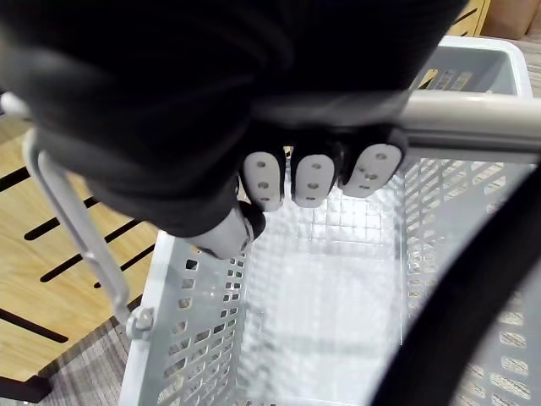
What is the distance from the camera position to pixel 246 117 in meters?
0.069

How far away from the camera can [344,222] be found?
0.365 meters

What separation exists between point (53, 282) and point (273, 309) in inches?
20.80

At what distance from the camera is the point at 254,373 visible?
31.8 cm

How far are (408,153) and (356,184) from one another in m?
0.019

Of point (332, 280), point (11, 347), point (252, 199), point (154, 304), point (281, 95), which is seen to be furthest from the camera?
point (11, 347)

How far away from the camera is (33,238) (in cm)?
48.9

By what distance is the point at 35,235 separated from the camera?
49.2cm

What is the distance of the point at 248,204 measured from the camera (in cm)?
11.1

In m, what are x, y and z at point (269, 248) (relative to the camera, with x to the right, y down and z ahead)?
(0.008, 0.048, 0.350)

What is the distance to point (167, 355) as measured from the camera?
172 millimetres

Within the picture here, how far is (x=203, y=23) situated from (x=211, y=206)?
0.146 feet

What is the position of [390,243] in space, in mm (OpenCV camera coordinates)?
(174, 41, 351)

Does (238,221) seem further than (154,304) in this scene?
No

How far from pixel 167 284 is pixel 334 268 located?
0.239 meters

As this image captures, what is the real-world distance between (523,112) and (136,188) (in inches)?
4.10

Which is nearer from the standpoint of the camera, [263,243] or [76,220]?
[76,220]

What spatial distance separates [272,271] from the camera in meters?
0.340

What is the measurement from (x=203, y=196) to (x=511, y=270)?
136 millimetres

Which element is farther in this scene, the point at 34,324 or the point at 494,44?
the point at 34,324

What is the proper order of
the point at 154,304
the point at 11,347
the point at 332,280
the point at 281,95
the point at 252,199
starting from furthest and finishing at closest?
the point at 11,347
the point at 332,280
the point at 154,304
the point at 252,199
the point at 281,95

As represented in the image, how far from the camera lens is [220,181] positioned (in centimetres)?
7.2

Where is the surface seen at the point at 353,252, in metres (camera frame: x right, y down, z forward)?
(0.124, 0.054, 0.350)
